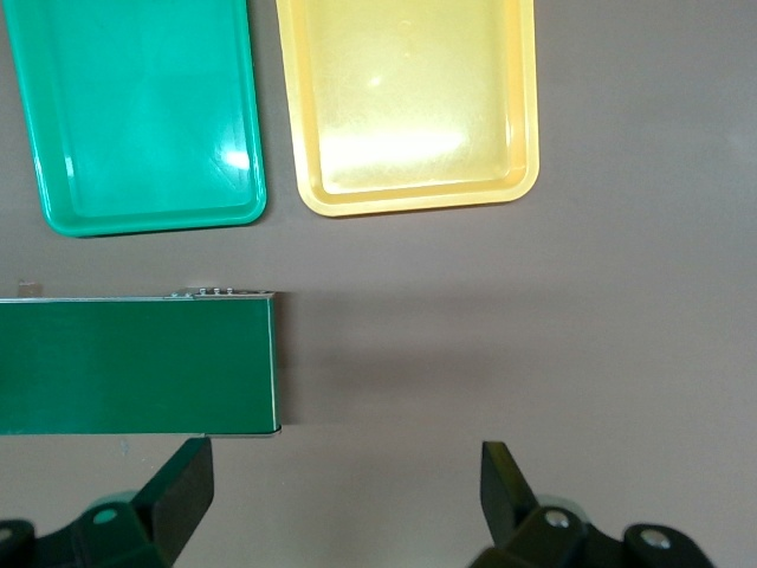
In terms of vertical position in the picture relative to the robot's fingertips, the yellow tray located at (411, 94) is further up.
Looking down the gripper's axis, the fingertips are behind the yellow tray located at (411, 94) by 38 centimetres.
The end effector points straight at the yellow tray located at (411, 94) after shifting 5 centimetres right and 23 centimetres up.
